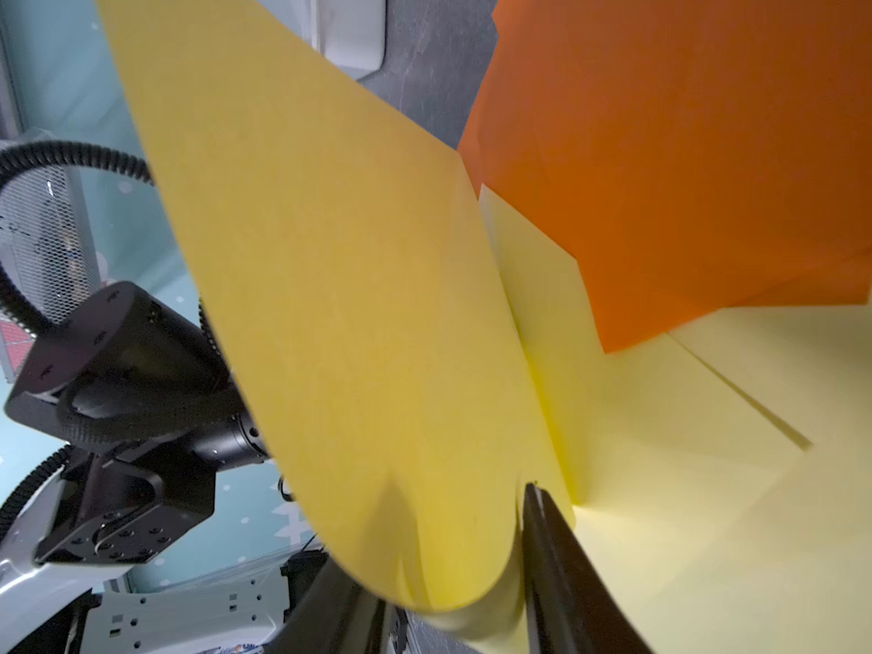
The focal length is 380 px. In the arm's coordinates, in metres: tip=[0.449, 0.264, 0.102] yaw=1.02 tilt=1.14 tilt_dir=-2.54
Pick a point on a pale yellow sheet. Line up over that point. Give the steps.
Pale yellow sheet: at (853, 566)
Where the gripper would land: (676, 456)
Error right in the image ≈ 0.045 m
Error up in the image ≈ -0.009 m
Image right, in the arm's axes = (cos(yaw), sin(yaw)) = (cos(1.02), sin(1.02)) = (0.523, 0.852)
Image up, in the arm's axes = (-sin(yaw), cos(yaw)) = (-0.852, 0.523)
Move = error right * image right + error up * image up = 0.045 * (0.523, 0.852) + (-0.009) * (-0.852, 0.523) = (0.031, 0.034) m
New position = tip + move = (0.449, 0.264) + (0.031, 0.034) = (0.480, 0.298) m
Length of the move = sqrt(0.031^2 + 0.034^2) = 0.046 m
Lined up already (within 0.02 m)? 0.046 >= 0.02, so no
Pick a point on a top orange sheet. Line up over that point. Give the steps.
Top orange sheet: at (690, 129)
Where the gripper would land: (676, 456)
Error right in the image ≈ 0.002 m
Error up in the image ≈ 0.103 m
Image right, in the arm's axes = (cos(yaw), sin(yaw)) = (cos(1.02), sin(1.02)) = (0.523, 0.852)
Image up, in the arm's axes = (-sin(yaw), cos(yaw)) = (-0.852, 0.523)
Move = error right * image right + error up * image up = 0.002 * (0.523, 0.852) + 0.103 * (-0.852, 0.523) = (-0.087, 0.056) m
New position = tip + move = (0.449, 0.264) + (-0.087, 0.056) = (0.362, 0.320) m
Length of the move = sqrt((-0.087)^2 + 0.056^2) = 0.103 m
Lined up already (within 0.02 m)? 0.103 >= 0.02, so no
